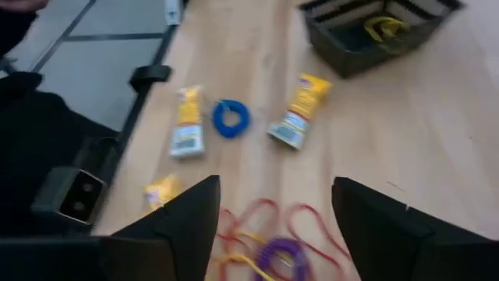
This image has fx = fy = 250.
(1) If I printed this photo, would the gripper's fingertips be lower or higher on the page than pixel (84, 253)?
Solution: The gripper's fingertips are higher in the photo.
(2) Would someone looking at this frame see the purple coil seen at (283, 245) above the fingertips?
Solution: No.
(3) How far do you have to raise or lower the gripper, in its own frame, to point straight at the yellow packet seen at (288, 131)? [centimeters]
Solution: It's 2.2 centimeters down.
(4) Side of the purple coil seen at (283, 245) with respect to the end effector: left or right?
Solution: Right, judging by the image.
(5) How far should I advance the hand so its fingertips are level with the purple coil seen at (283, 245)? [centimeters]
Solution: 6.9 centimeters in the pointing direction.
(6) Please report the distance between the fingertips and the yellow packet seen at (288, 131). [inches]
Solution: The gap is 5.7 inches.
